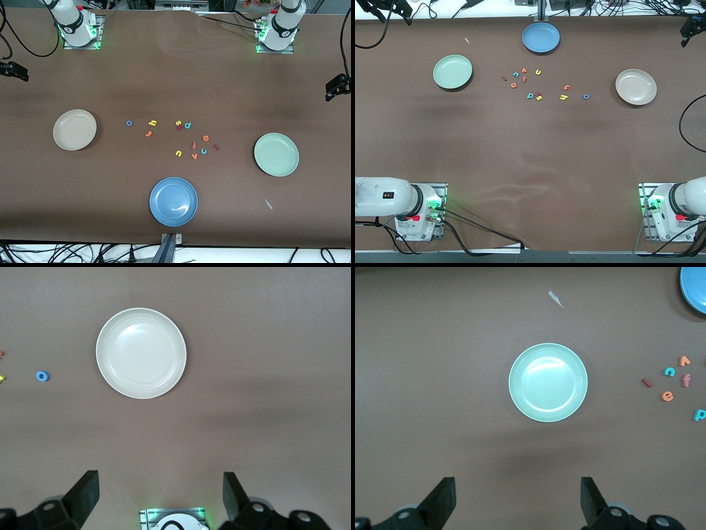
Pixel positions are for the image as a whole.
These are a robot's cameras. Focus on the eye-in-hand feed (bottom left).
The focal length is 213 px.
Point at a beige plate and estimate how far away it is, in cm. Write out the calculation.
Position in the image: (141, 353)
Edge pixels: (95, 353), (186, 353)
Span in pixels = 186 - 95 = 91 px
Actual span: about 20.1 cm
Distance from the camera = focal length * actual span / span in pixels = 213 * 20.1 / 91 = 47.0 cm
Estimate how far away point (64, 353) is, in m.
0.488
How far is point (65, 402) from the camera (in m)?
0.524
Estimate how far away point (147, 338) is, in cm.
47.7
